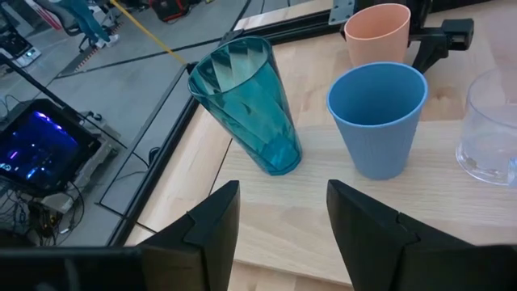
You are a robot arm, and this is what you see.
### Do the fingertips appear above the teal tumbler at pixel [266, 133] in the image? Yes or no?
no

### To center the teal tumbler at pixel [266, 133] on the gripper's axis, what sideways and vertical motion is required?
left by 4 mm, down by 25 mm

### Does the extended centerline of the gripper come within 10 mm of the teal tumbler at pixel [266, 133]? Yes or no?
no

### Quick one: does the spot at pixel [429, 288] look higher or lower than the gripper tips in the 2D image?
lower

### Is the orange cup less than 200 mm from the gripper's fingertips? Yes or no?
no

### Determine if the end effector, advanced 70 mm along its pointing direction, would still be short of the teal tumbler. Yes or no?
yes

